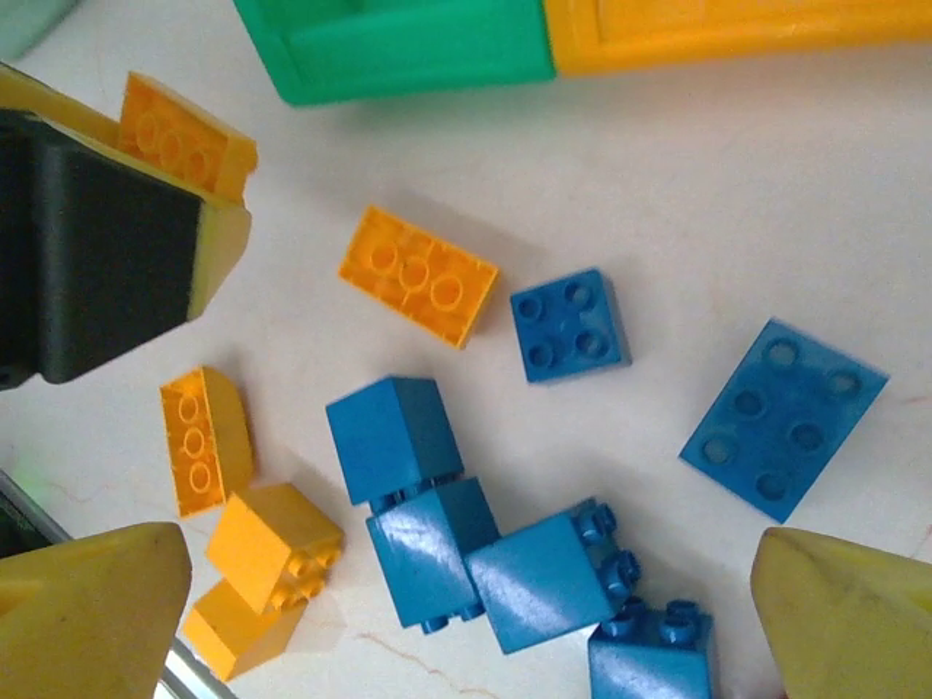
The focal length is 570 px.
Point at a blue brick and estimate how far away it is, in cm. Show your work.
Location: (794, 396)
Endpoints: (733, 491), (829, 348)
Size in the image = √((829 - 733)² + (491 - 348)²) = 172 px
True size ≈ 4.7 cm
Depth = focal length · true size / size in the image = 570 · 4.7 / 172 = 15.6 cm
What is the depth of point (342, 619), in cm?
24.0
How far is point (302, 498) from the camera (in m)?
0.251
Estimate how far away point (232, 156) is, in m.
0.174
